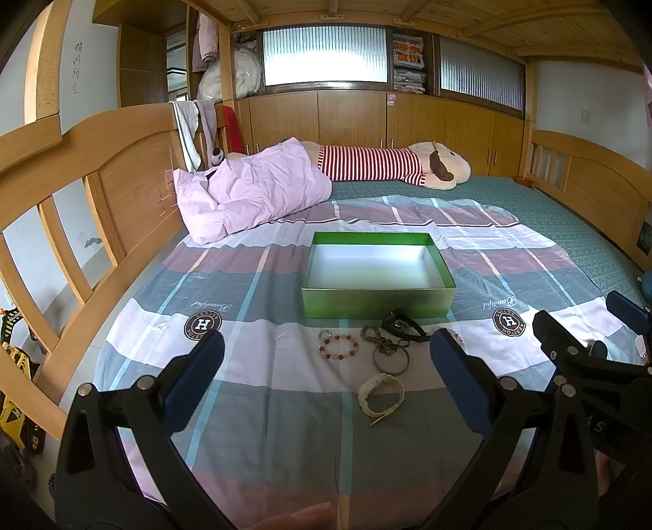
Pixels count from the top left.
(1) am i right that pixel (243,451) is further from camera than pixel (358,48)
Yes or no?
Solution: No
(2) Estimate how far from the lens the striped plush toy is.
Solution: 114.4cm
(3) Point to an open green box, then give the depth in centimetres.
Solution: (377,301), 42.1cm
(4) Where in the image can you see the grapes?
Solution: Not in view
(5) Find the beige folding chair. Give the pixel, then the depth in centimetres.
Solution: Not visible
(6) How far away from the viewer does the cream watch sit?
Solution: 32.0cm
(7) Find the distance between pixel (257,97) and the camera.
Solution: 114.3cm
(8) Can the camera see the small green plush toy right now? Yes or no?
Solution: No
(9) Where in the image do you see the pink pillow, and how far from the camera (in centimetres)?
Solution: (253,187), 76.6cm
